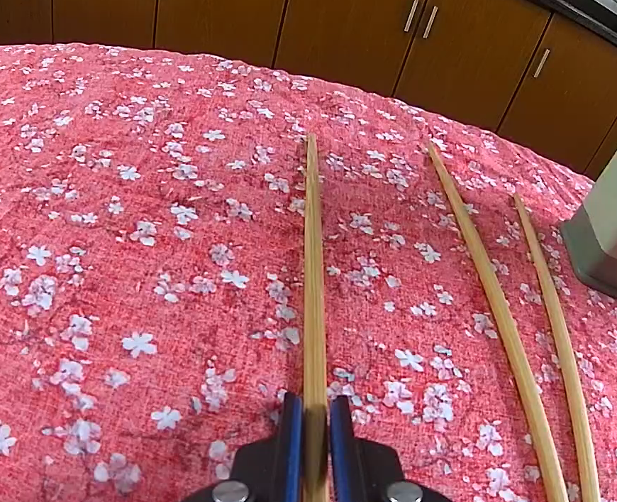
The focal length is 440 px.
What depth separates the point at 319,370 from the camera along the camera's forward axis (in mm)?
136

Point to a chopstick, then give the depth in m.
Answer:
(314, 266), 0.167 m

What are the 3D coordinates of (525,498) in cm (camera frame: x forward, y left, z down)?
(12.0, -7.6, 8.3)

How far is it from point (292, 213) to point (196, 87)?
0.133 m

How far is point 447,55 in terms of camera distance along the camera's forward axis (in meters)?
1.207

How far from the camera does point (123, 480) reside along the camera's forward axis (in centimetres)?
10.0

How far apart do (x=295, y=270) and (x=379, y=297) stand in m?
0.035

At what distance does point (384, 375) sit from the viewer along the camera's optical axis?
14.5 centimetres

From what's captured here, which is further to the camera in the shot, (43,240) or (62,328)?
(43,240)

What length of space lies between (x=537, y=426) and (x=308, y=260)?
0.110m

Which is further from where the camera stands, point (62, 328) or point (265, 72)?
point (265, 72)

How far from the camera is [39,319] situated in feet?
0.424

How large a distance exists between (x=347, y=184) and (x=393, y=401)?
4.72 inches

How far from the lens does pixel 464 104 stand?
51.73 inches

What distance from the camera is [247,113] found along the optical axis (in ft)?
0.829

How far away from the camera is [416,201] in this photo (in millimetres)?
226

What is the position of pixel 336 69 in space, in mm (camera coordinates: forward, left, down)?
(1273, -84, -567)

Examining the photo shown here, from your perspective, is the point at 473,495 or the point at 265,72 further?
the point at 265,72
